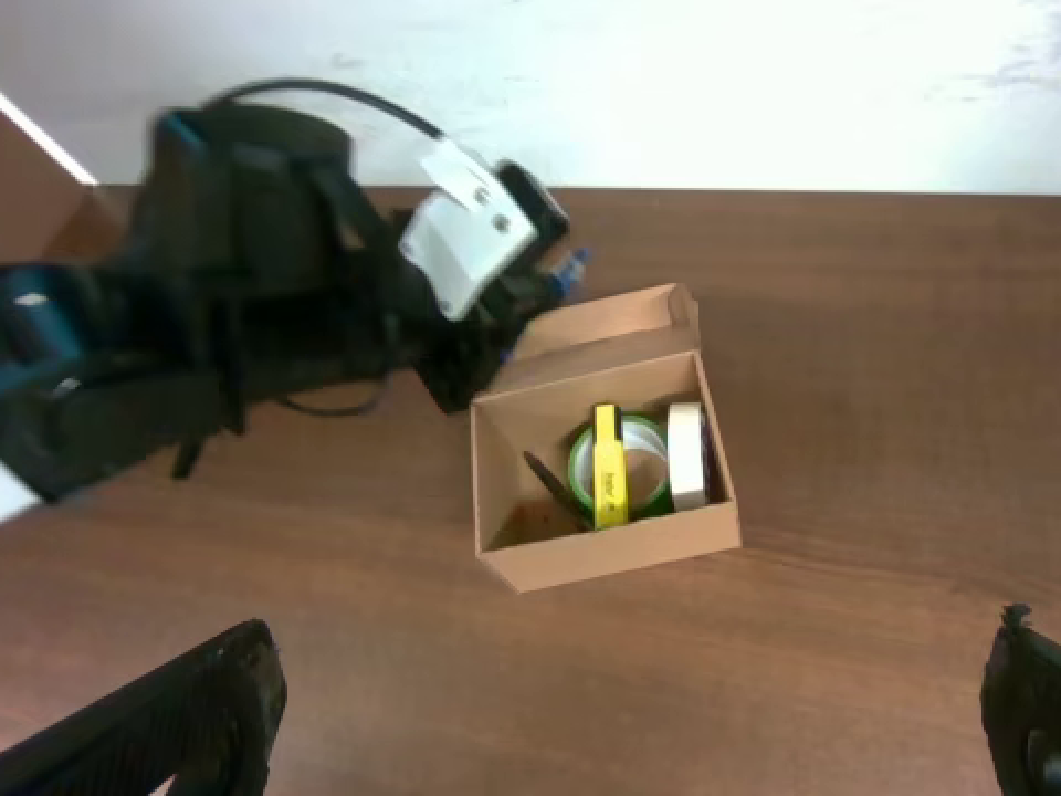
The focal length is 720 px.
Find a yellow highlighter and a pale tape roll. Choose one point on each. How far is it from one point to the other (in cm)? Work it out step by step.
Yellow highlighter: at (608, 454), depth: about 57.9 cm
Pale tape roll: at (688, 412), depth: about 56.9 cm
Gap across the image: about 7.2 cm
Depth gap = 57.9 - 56.9 = 1.0 cm
Total distance = sqrt(gap across the image^2 + depth gap^2) = sqrt(7.2^2 + 1.0^2) = 7.3 cm
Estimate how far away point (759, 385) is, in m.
0.67
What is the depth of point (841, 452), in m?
0.62
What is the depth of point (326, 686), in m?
0.59
